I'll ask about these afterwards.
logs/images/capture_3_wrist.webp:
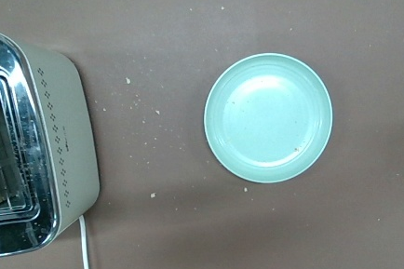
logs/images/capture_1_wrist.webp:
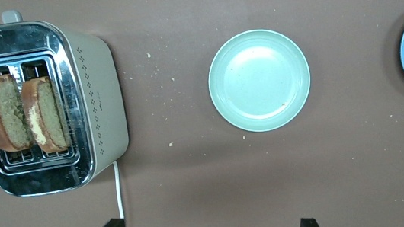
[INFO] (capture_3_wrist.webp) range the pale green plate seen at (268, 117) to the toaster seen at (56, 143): 30.9 cm
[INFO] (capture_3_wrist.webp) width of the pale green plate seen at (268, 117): 20.0 cm
